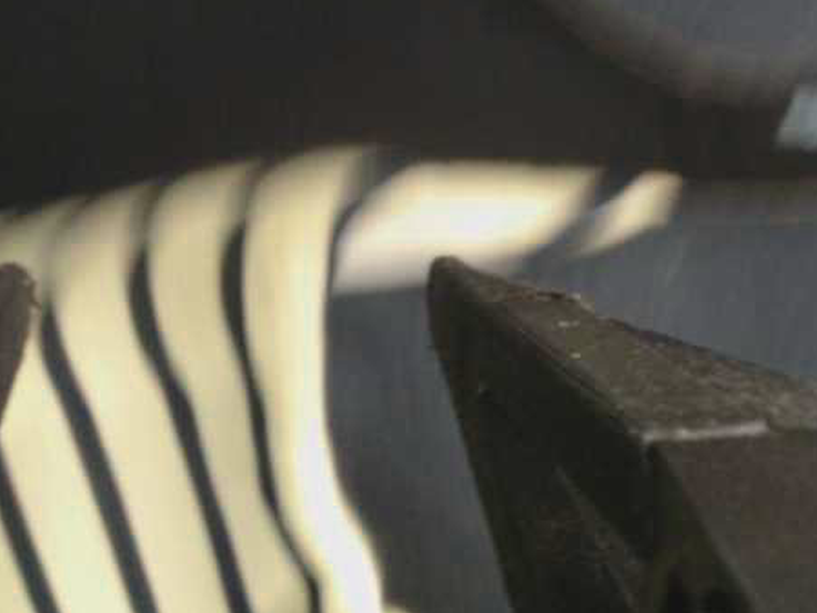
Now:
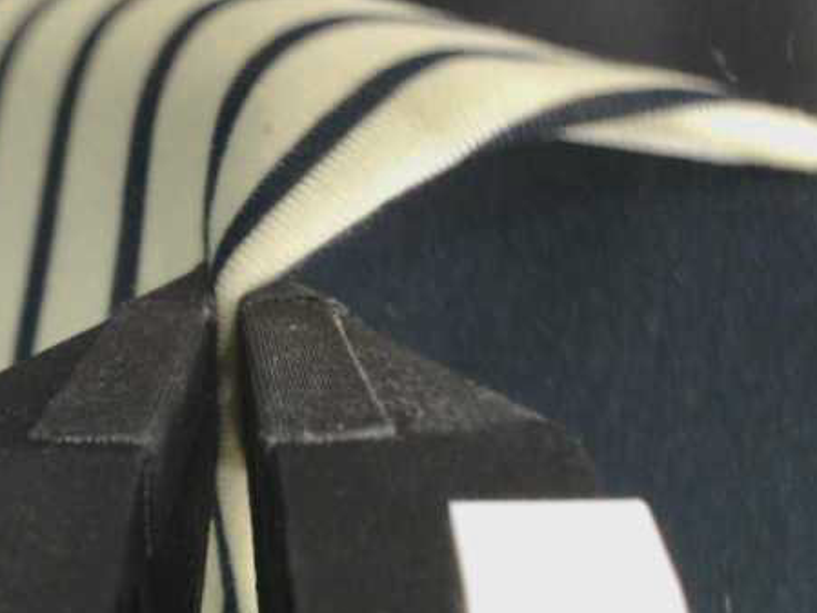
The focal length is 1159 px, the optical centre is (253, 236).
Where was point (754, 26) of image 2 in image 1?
out of view
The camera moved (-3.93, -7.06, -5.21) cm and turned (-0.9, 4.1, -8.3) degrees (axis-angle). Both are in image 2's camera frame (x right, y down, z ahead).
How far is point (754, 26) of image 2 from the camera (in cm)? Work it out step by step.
In image 1: out of view, so can't triangulate
Depth ≈ 25.9 cm
